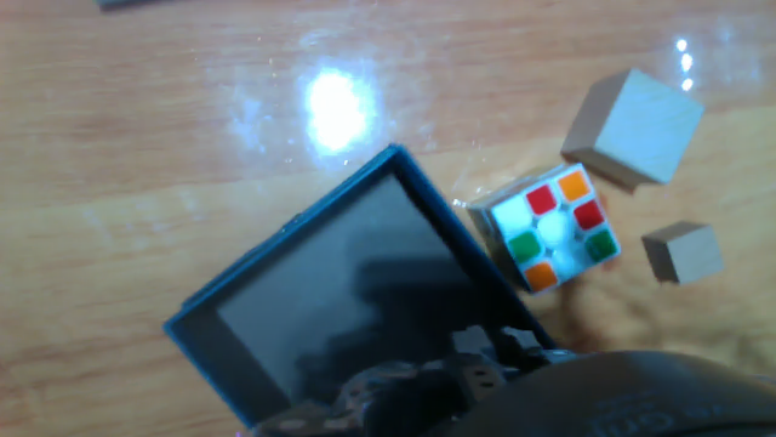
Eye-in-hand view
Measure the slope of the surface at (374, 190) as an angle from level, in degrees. 1°.
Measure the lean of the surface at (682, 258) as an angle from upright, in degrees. 85°.
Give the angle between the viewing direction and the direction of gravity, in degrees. 5°.
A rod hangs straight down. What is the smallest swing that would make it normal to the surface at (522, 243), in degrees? 2°.
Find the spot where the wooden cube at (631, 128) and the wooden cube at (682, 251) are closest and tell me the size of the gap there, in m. 0.04 meters.
